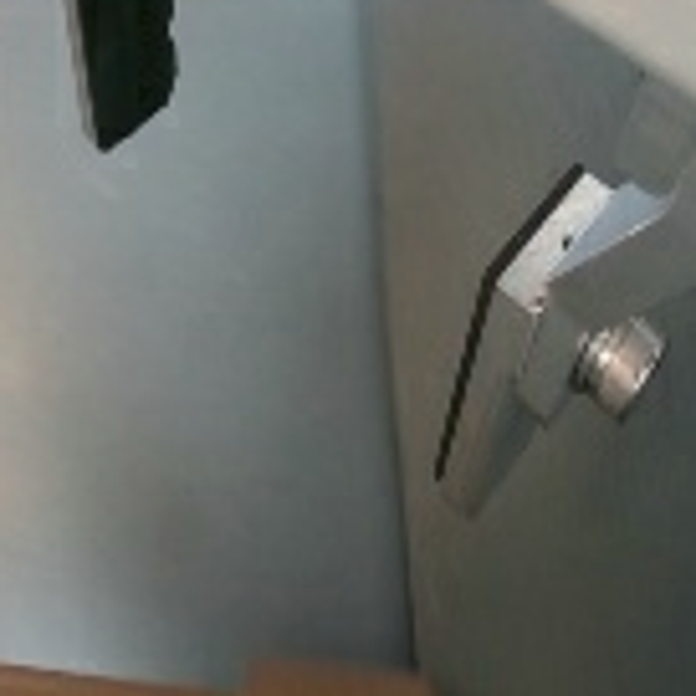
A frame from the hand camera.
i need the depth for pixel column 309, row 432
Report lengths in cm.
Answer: Roughly 22.5 cm from the viewpoint.
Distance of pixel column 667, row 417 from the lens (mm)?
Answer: It's roughly 166 mm from the lens.
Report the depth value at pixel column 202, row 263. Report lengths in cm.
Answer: It's 25.1 cm away.
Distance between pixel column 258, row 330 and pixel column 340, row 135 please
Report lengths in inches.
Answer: It's about 2.8 in.
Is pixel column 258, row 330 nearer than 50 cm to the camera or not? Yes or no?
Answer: Yes
